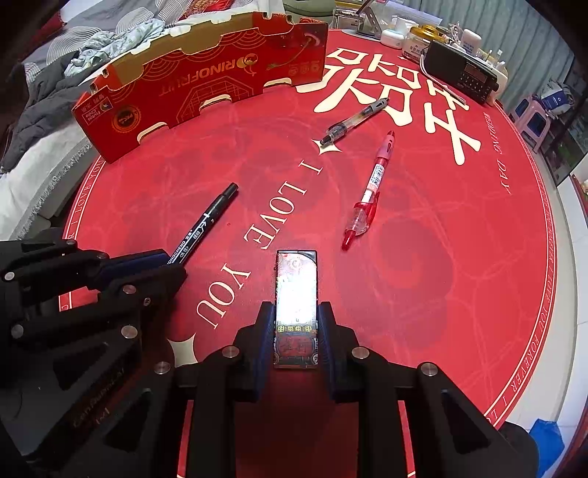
[request] Estimate the distance between the camera and point 292,186.
(A) 163 mm (B) 101 mm
[reply] (A) 163 mm
[request] What's the straight distance from point 245,275 over to point 379,94?
(A) 494 mm (B) 157 mm (C) 279 mm (D) 876 mm
[reply] (C) 279 mm
[request] what's the real distance point 383,353 to point 150,118
(A) 293 mm (B) 173 mm (C) 495 mm
[reply] (A) 293 mm
[request] What's the depth to point 245,275?
(A) 251 mm (B) 40 mm (C) 136 mm (D) 74 mm
[reply] (C) 136 mm
[request] Out of point 336,235 and point 379,94, which one is the farther away?
(A) point 379,94 (B) point 336,235
[reply] (A) point 379,94
